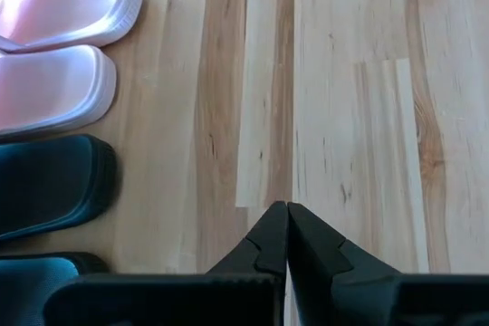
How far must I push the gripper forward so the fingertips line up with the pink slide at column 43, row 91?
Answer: Roughly 7.6 in
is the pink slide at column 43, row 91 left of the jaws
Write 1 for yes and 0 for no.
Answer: 1
